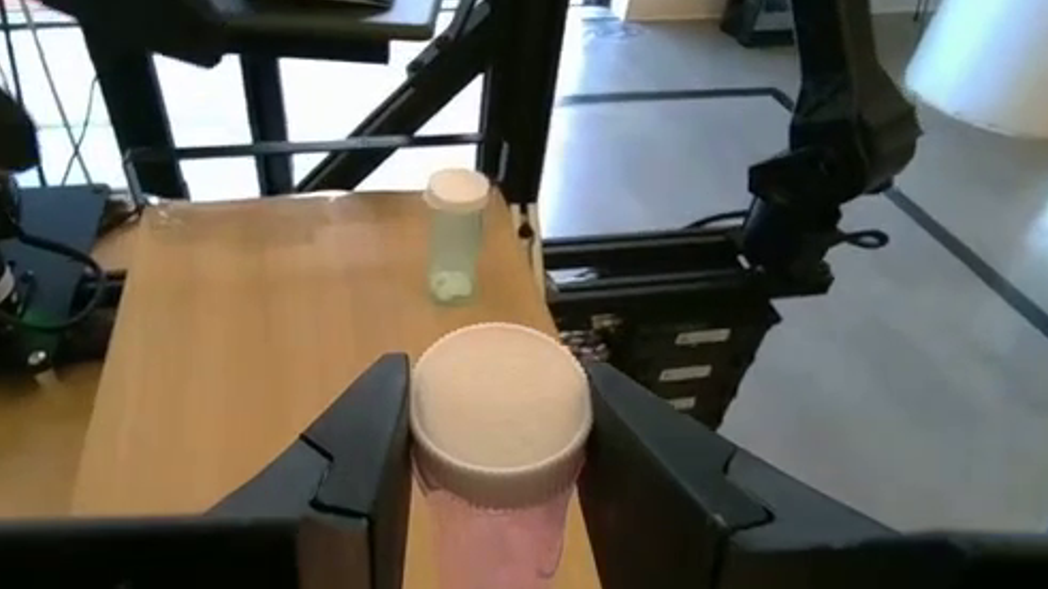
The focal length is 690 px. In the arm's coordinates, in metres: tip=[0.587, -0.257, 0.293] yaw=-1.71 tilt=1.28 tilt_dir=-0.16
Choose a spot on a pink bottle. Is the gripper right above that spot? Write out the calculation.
Pink bottle: at (500, 383)
Spot straight below the gripper: (505, 396)
Error right in the image: about -0.002 m
Error up in the image: about -0.003 m
Image right, in the arm's axes = (cos(yaw), sin(yaw)) = (cos(-1.71), sin(-1.71)) = (-0.139, -0.990)
Image up, in the arm's axes = (-sin(yaw), cos(yaw)) = (0.990, -0.139)
Move = error right * image right + error up * image up = -0.002 * (-0.139, -0.990) + (-0.003) * (0.990, -0.139) = (-0.003, 0.002) m
New position = tip + move = (0.587, -0.257) + (-0.003, 0.002) = (0.584, -0.255) m
Length of the move = sqrt((-0.003)^2 + 0.002^2) = 0.004 m
Lined up (within 0.02 m)? 0.004 < 0.02, so yes
